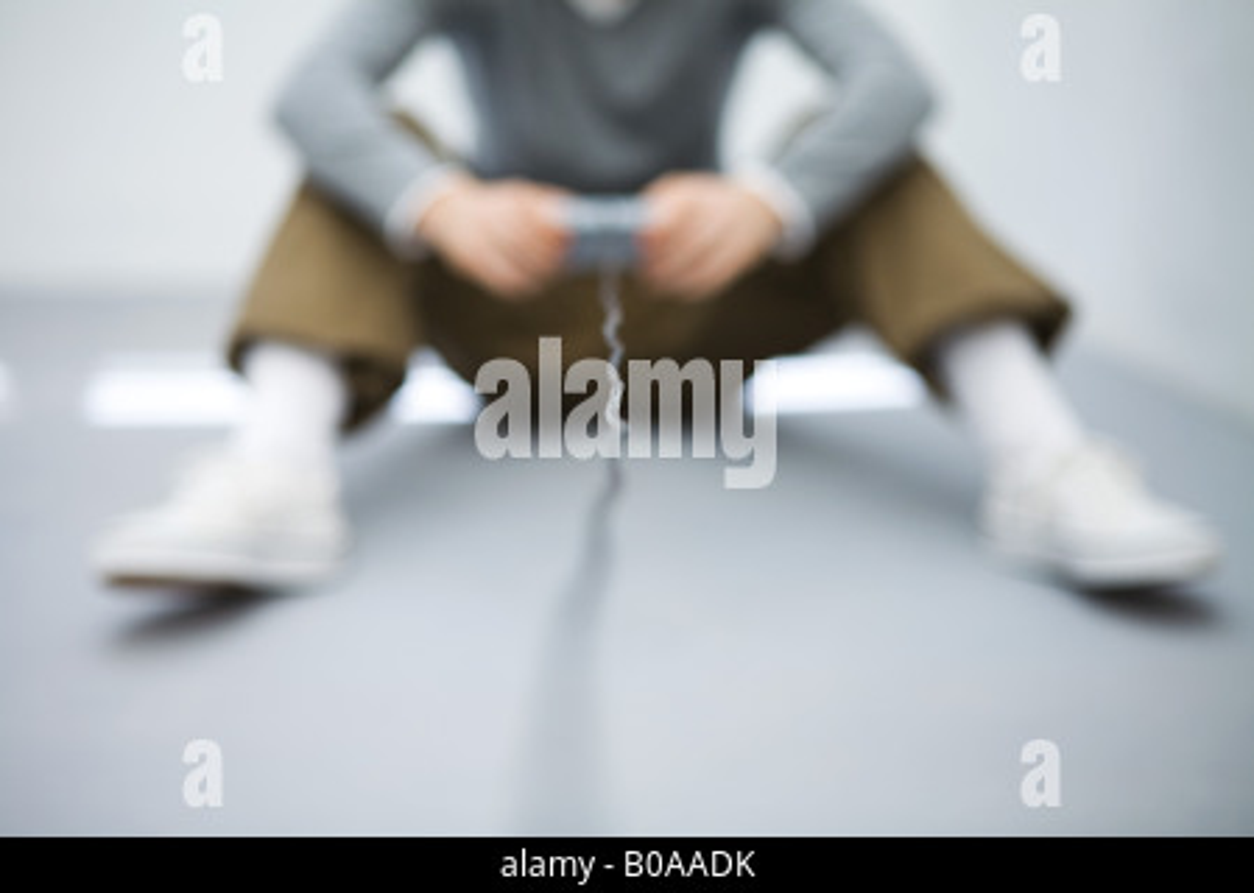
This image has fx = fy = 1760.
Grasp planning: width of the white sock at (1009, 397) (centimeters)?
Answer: ~10 cm
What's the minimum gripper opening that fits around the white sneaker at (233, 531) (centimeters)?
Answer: ~12 cm
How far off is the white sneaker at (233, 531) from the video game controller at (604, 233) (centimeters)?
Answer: ~43 cm
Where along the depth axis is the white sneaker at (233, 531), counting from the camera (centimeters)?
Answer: ~158 cm
